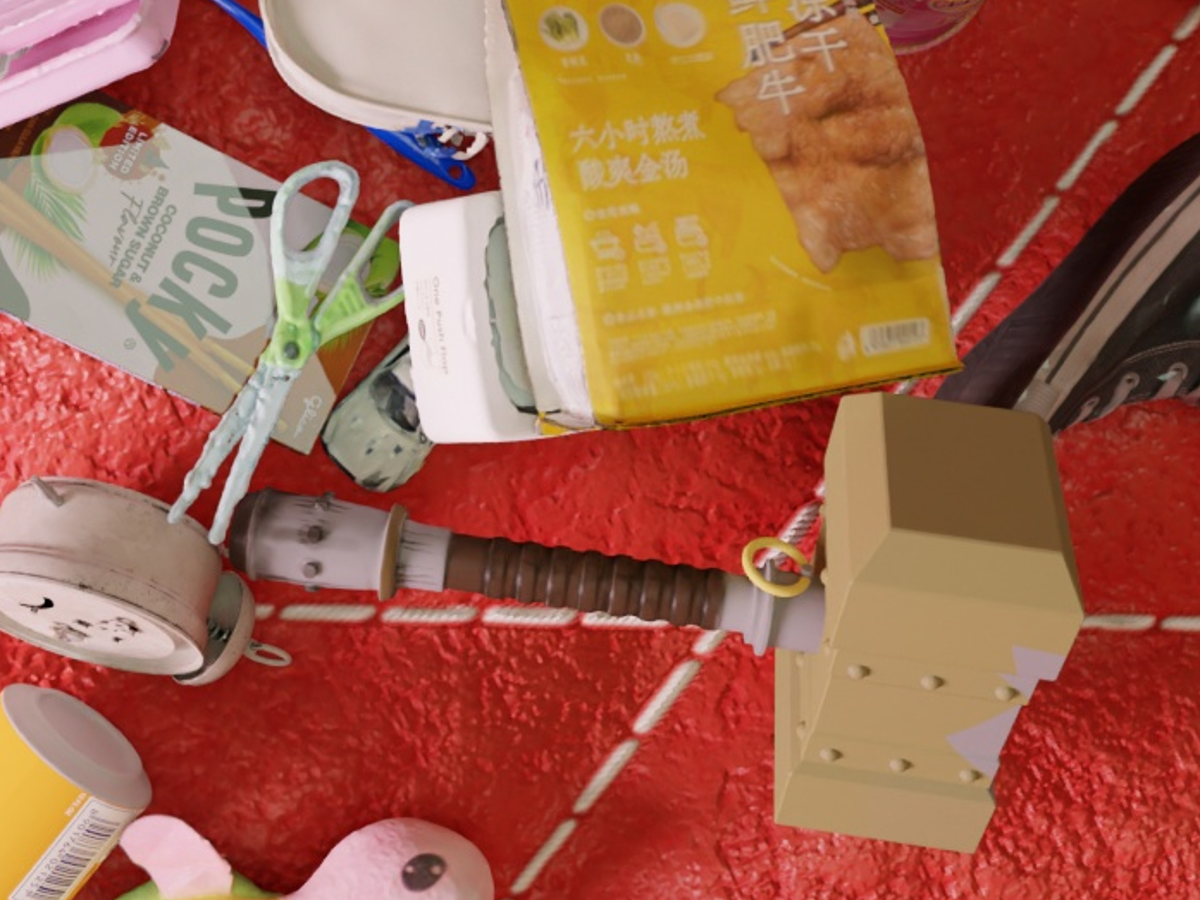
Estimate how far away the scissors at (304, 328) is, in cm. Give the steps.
Edge pixels: (348, 164), (222, 543)
Actual size across the line of sight ~ 16.8 cm
Size in pixels = sqrt((348 - 222)**2 + (543 - 164)**2) = 399 px
Focal length ~ 1580 px
Distance from the camera = focal length * actual size / size in pixels = 1580 * 16.8 / 399 = 66.5 cm
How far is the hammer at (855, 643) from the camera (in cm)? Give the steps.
Edge pixels: (231, 531), (1072, 649)
Actual size across the line of sight ~ 35.3 cm
Size in pixels = sqrt((1072 - 231)**2 + (649 - 531)**2) = 849 px
Distance from the camera = focal length * actual size / size in pixels = 1580 * 35.3 / 849 = 65.7 cm
